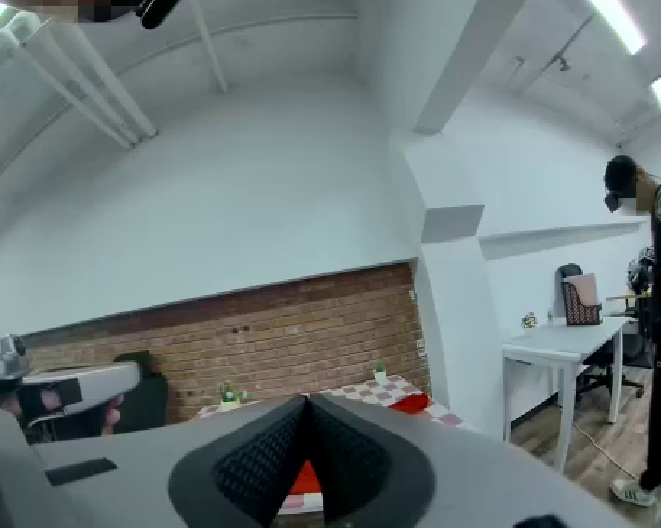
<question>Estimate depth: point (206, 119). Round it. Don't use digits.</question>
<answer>fifty-three inches</answer>
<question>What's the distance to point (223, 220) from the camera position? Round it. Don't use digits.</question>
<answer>forty-seven inches</answer>
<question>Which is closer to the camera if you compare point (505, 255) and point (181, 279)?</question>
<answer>point (181, 279)</answer>
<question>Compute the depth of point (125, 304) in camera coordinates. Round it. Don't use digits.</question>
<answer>forty inches</answer>
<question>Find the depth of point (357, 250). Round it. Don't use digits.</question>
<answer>forty-eight inches</answer>
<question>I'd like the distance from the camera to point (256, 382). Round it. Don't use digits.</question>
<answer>forty-five inches</answer>
